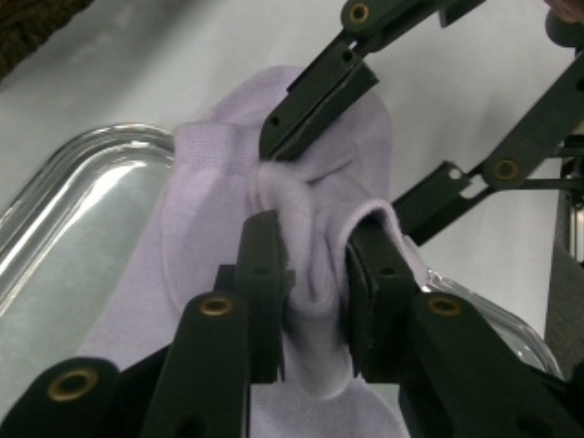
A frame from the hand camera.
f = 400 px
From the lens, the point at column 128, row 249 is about 11.8 cm away.
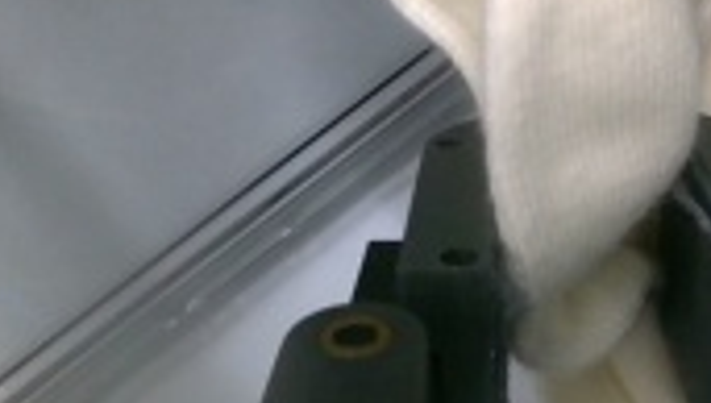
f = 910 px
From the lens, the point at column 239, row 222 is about 15.1 cm away.
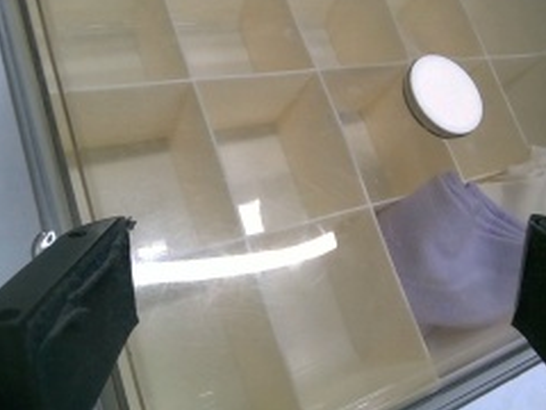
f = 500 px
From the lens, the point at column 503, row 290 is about 20.5 cm away.
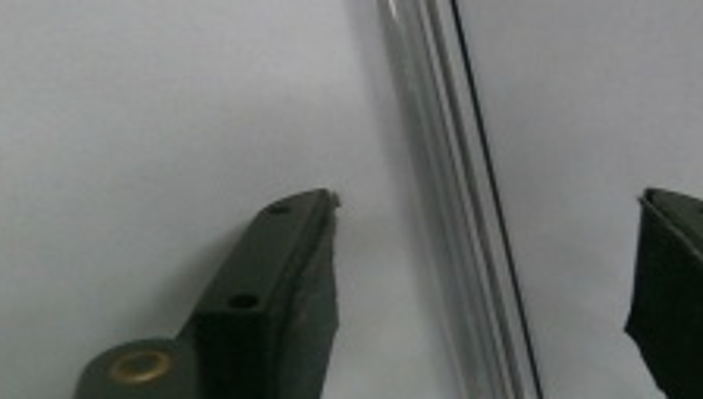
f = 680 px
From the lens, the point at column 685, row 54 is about 12.4 cm away.
